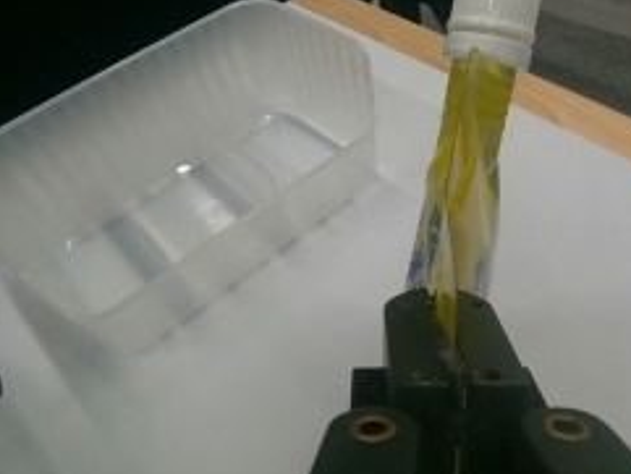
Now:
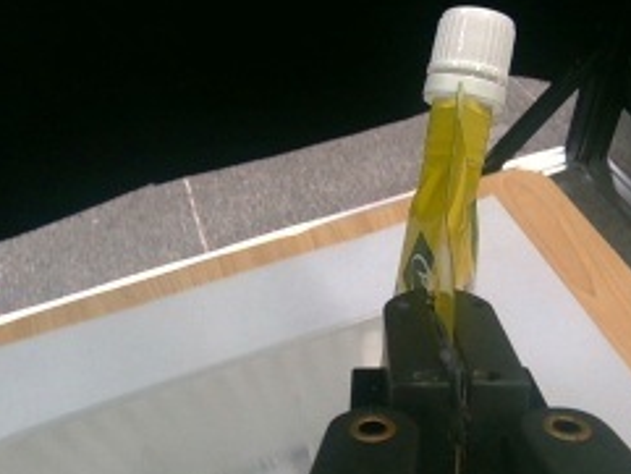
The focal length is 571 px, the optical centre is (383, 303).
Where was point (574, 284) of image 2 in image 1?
[366, 35]
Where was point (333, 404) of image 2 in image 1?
[204, 112]
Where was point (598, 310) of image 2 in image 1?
[386, 43]
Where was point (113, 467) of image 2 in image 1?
[57, 181]
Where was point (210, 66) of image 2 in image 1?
[34, 52]
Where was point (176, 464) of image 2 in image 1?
[104, 178]
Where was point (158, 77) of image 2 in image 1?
out of view
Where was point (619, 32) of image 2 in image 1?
out of view
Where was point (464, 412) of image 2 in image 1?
on the gripper
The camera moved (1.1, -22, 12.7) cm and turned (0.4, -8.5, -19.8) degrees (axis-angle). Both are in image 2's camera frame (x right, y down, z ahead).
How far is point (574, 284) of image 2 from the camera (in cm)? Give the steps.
In image 1: (366, 35)
Lens distortion: small
With the camera's turn undone = (366, 35) rotated by (-0.4, 8.5, 19.8) degrees = (542, 60)
Disparity in y = 60 - 284 = -224 px
Pixels from centre = 60 - 303 = -243 px
Depth = (focal length · move down - pixels from centre · move ahead) / disparity = (571 · (-22) - (-243) · 12.7) / (-224) = (-12562 - (-3086.1)) / (-224) = -9475.9 / (-224) = 42.3 cm
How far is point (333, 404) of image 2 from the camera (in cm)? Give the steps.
In image 1: (204, 112)
Lens distortion: small
With the camera's turn undone = (204, 112) rotated by (-0.4, 8.5, 19.8) degrees = (364, 88)
Disparity in y = 88 - 404 = -316 px
Pixels from centre = 88 - 303 = -215 px
Depth = (focal length · move down - pixels from centre · move ahead) / disparity = (571 · (-22) - (-215) · 12.7) / (-316) = (-12562 - (-2730.5)) / (-316) = -9831.5 / (-316) = 31.1 cm
